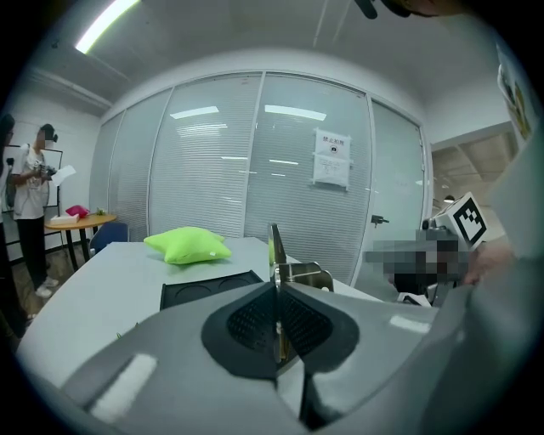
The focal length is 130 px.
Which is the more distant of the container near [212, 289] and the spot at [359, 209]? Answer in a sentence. Out of the container near [212, 289] and the spot at [359, 209], the one further from the camera is the spot at [359, 209].
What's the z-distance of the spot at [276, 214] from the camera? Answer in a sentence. From the lens, the spot at [276, 214] is about 39.9 inches away.
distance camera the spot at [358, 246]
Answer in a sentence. The camera sees the spot at [358, 246] at a depth of 40.4 inches.
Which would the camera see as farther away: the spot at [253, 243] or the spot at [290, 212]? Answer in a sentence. Out of the spot at [253, 243] and the spot at [290, 212], the one further from the camera is the spot at [290, 212].
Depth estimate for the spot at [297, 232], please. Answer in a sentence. As far as I can tell, the spot at [297, 232] is 40.3 inches from the camera.
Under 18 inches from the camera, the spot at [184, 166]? no
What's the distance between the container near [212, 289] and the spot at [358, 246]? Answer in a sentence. The container near [212, 289] and the spot at [358, 246] are 46.8 inches apart.
